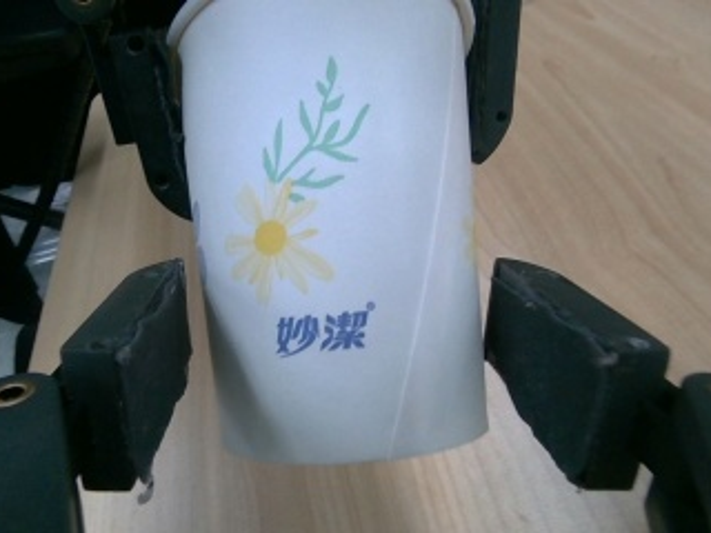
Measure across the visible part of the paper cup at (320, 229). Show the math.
Real size ~ 5.0 cm
Edge pixels: (196, 234), (471, 225)
Size in the image = sqrt((471 - 196)**2 + (234 - 225)**2) = 275 px
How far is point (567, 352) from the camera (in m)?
0.070
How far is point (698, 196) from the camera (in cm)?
23.2
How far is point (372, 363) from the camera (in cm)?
7.8
